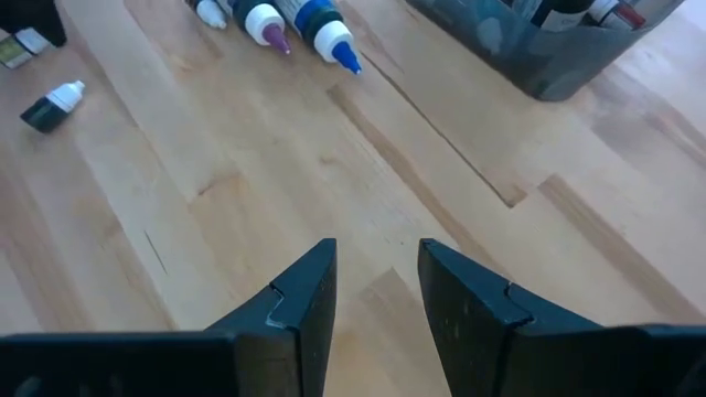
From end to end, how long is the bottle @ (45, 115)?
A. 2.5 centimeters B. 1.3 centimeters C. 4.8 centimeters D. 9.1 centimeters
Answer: C.
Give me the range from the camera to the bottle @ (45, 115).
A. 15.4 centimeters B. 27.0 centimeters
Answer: B.
